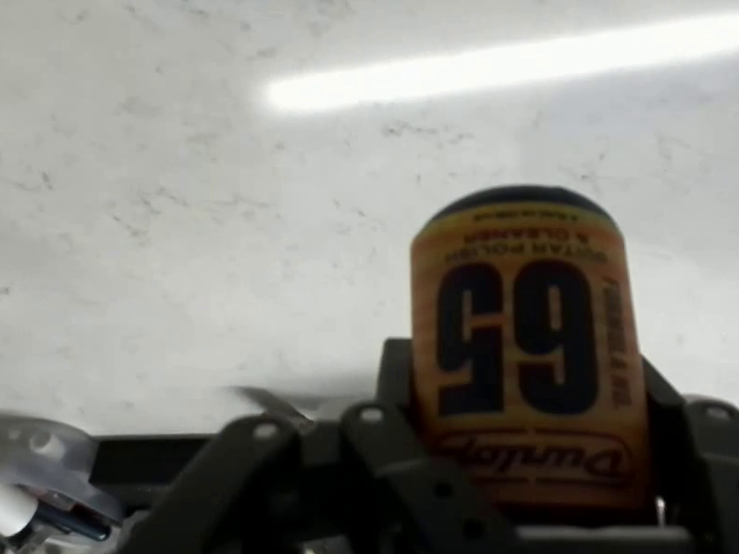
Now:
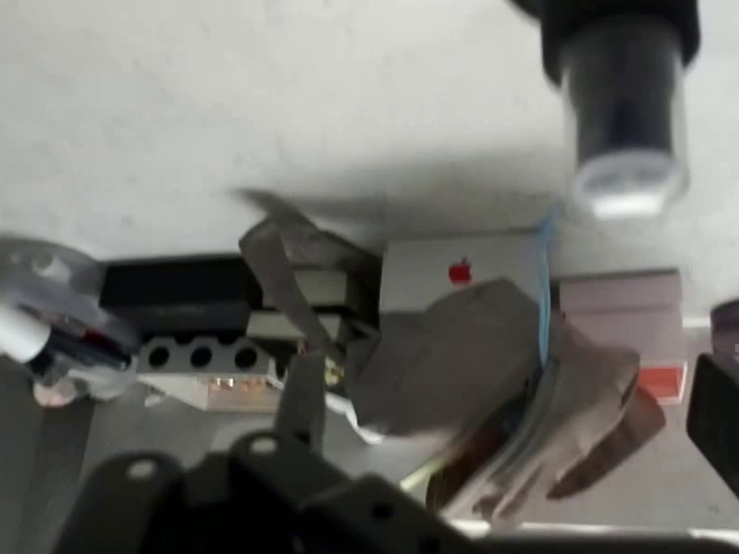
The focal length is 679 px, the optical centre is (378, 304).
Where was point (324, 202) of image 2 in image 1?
[312, 399]
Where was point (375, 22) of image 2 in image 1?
[372, 280]
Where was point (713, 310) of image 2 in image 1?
hidden
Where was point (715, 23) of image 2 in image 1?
[647, 294]
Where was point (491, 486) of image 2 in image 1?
out of view
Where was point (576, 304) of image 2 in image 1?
hidden
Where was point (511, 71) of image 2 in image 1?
hidden
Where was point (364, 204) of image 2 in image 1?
[351, 402]
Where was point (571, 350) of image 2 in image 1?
hidden
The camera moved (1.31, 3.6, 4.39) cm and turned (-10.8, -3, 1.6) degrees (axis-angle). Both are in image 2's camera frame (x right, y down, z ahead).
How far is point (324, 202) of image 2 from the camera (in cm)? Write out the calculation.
Match in image 1: (312, 399)
Lens distortion: small
Corrected for the turn = (312, 399) rotated by (10.8, 3, -1.6) degrees = (349, 272)
Parallax in y = 272 - 202 = 70 px
Pixels from centre = 272 - 304 = -32 px
Depth = (focal length * move down - pixels from centre * move ahead) / parallax = (679 * 3.6 - (-32) * 4.39) / 70 = (2444.4 - (-140.48)) / 70 = 2584.88 / 70 = 36.9 cm
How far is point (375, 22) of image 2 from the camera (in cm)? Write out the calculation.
Match in image 1: (372, 280)
Lens distortion: small
Corrected for the turn = (372, 280) rotated by (10.8, 3, -1.6) degrees = (405, 149)
Parallax in y = 149 - 22 = 127 px
Pixels from centre = 149 - 304 = -155 px
Depth = (focal length * move down - pixels from centre * move ahead) / parallax = (679 * 3.6 - (-155) * 4.39) / 127 = (2444.4 - (-680.45)) / 127 = 3124.85 / 127 = 24.6 cm
